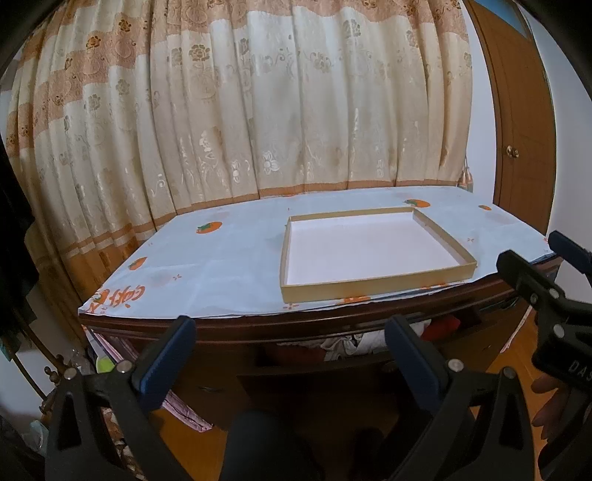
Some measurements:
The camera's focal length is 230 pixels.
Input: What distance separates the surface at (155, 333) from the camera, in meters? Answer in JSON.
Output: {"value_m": 0.293}
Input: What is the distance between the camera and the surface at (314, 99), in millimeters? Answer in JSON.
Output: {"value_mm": 598}
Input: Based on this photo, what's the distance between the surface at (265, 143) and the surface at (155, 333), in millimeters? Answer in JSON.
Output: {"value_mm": 628}
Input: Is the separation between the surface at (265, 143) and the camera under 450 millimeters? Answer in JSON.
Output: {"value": false}
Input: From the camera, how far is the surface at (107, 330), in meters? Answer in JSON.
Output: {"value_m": 0.300}
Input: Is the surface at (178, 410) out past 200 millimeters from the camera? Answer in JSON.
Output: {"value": true}
